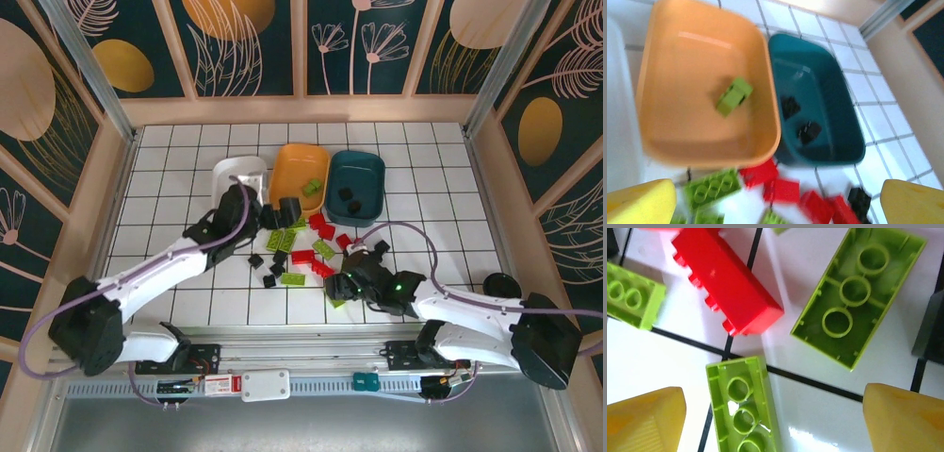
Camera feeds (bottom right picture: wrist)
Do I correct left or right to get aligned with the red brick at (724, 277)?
Left.
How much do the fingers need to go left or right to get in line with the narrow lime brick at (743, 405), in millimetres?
Left by 16 millimetres.
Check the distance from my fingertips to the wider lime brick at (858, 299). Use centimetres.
6.0 centimetres.
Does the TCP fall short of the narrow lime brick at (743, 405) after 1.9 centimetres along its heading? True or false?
True.
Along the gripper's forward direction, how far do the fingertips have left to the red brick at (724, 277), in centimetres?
4.4 centimetres.
